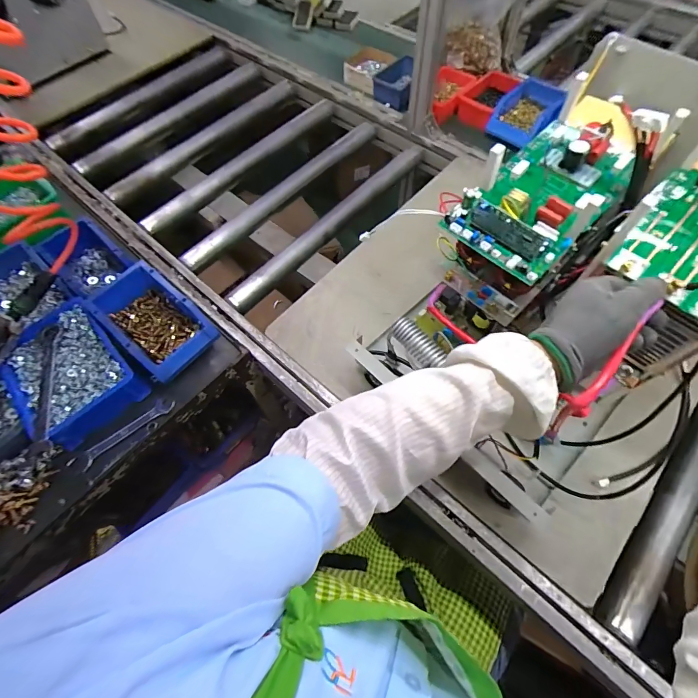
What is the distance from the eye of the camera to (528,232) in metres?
0.38

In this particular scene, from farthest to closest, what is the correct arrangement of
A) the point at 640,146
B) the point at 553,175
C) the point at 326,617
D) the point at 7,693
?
1. the point at 553,175
2. the point at 640,146
3. the point at 326,617
4. the point at 7,693

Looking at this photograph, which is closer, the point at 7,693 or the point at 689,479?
the point at 7,693

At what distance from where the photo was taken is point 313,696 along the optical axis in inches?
7.59

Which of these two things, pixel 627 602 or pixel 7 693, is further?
pixel 627 602

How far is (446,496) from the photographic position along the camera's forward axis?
0.51 m

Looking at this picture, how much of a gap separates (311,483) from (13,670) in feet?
0.55

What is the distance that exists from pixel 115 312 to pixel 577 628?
0.77 meters

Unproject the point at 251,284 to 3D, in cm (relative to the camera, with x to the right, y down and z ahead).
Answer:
(-18.4, -12.2, 70.1)

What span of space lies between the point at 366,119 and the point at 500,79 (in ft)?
1.08

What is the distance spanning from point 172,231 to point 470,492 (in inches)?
28.88

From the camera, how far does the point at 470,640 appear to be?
54.3 cm

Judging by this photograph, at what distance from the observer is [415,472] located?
32.4cm

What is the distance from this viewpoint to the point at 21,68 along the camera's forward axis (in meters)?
0.89

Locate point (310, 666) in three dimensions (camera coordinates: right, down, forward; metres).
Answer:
(-0.021, 0.177, 0.207)

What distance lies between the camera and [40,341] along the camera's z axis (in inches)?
21.81

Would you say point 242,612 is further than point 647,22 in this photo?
No

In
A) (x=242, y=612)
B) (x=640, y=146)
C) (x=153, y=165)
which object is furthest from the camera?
(x=153, y=165)

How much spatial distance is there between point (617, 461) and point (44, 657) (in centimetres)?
66.3

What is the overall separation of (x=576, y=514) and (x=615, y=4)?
1582 mm

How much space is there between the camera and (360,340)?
1.783 ft

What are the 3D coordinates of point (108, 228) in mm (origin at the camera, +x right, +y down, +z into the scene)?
(-460, -230, 708)

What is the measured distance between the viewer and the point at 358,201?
80.0 cm
